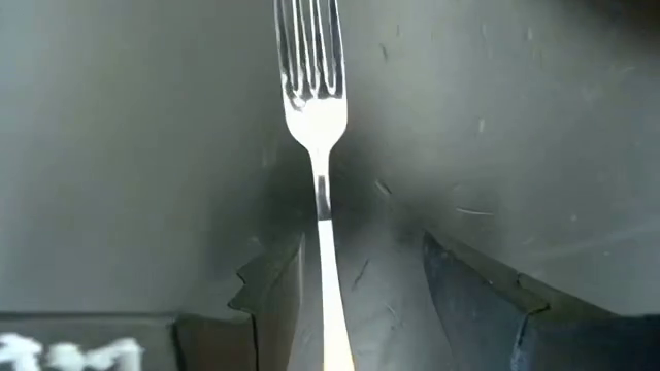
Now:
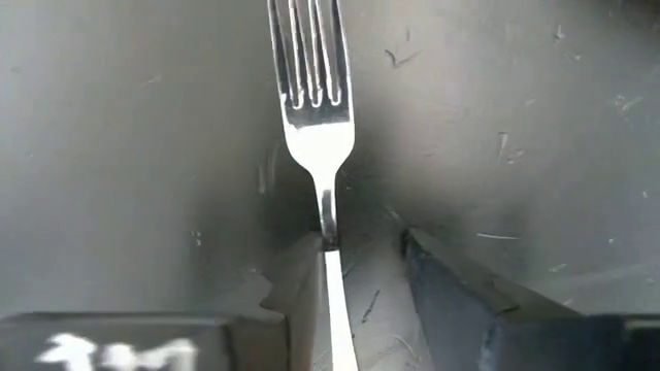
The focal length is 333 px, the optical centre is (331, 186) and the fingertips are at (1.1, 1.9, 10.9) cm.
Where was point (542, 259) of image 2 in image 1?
[515, 233]
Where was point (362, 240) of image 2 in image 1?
[353, 214]
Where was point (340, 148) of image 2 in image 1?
[335, 125]
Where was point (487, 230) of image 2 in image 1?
[464, 205]
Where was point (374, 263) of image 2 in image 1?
[364, 235]
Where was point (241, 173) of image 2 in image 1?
[244, 158]
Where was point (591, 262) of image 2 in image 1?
[557, 236]
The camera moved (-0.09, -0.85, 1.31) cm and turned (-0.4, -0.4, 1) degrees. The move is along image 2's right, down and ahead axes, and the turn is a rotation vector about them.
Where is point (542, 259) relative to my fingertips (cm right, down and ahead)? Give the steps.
Match in image 1: (515, 233)
Lens distortion: small
Corrected for the turn = (515, 233) rotated by (0.4, 0.4, -1) degrees = (519, 228)
Parallax in y = 228 − 259 = -31 px
Pixels from centre = 228 − 186 = 42 px
Depth = (focal length × move down − pixels from centre × move ahead) / parallax = (333 × (-0.85) − 42 × 1.31) / (-31) = (-283.05 − 55.02) / (-31) = -338.07 / (-31) = 10.9 cm
Right of the camera = (x − centre x) × depth / focal length = (542 − 331) × 10.9 / 333 = 6.9 cm
Down from the camera = (y − centre y) × depth / focal length = (259 − 186) × 10.9 / 333 = 2.4 cm
Offset = (right, down, depth) − fingertips = (6.9, 2.4, 10.9) − (1.1, 1.9, 10.9) = (5.8, 0.5, 0.0) cm
If I closed now, would that point be between the fingertips? no
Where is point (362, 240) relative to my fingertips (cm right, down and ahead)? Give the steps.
Match in image 1: (353, 214)
Lens distortion: small
Corrected for the turn = (353, 214) rotated by (0.4, 0.4, -1) degrees = (356, 211)
Parallax in y = 211 − 240 = -29 px
Pixels from centre = 211 − 186 = 25 px
Depth = (focal length × move down − pixels from centre × move ahead) / parallax = (333 × (-0.85) − 25 × 1.31) / (-29) = (-283.05 − 32.75) / (-29) = -315.8 / (-29) = 10.9 cm
Right of the camera = (x − centre x) × depth / focal length = (362 − 331) × 10.9 / 333 = 1.0 cm
Down from the camera = (y − centre y) × depth / focal length = (240 − 186) × 10.9 / 333 = 1.8 cm
Offset = (right, down, depth) − fingertips = (1.0, 1.8, 10.9) − (1.1, 1.9, 10.9) = (-0.1, -0.1, 0.0) cm
If I closed now, would that point be between the fingertips? yes
